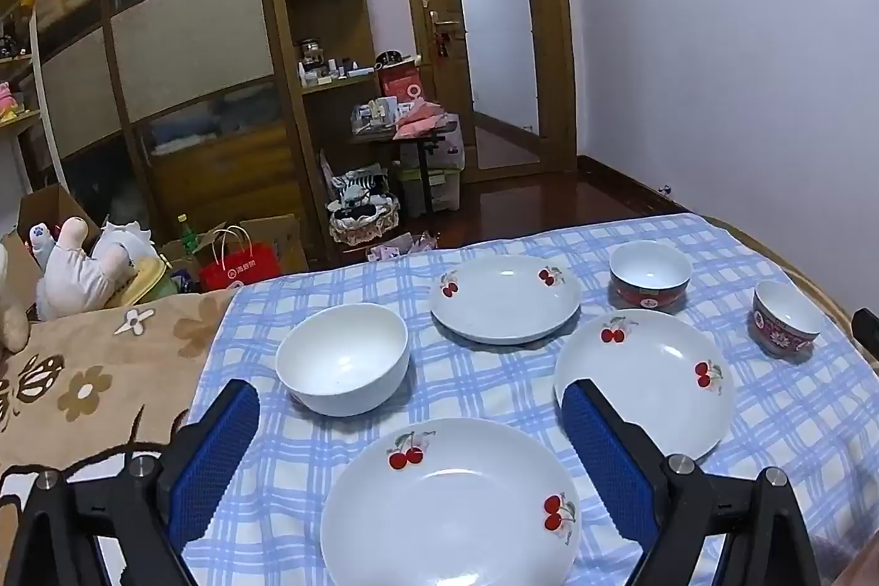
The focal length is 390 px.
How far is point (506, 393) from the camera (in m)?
0.345
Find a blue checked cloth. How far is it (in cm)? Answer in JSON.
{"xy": [251, 541], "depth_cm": 24.3}
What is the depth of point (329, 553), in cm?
21.6
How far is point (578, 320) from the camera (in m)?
0.421
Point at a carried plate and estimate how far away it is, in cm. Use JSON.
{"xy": [449, 530], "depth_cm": 24.5}
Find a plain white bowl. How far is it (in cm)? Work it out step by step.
Position in the image: (341, 360)
Edges: (290, 390), (406, 327)
Size in pixels = sqrt((406 - 290)**2 + (390 - 327)**2) = 132 px
True size ~ 13.3 cm
Distance from the camera = focal length * true size / size in pixels = 390 * 13.3 / 132 = 39.3 cm
